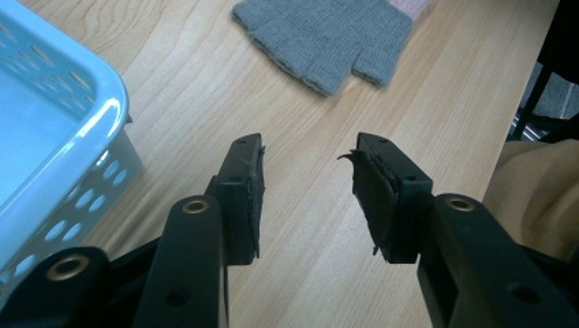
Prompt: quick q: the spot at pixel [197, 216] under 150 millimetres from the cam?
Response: yes

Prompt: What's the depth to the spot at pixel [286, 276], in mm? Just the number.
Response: 167

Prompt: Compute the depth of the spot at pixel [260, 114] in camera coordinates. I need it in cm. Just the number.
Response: 19.1

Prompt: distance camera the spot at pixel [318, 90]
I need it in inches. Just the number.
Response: 7.8

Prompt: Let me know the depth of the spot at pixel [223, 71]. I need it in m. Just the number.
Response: 0.193

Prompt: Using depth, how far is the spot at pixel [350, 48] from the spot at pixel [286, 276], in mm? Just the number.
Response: 161

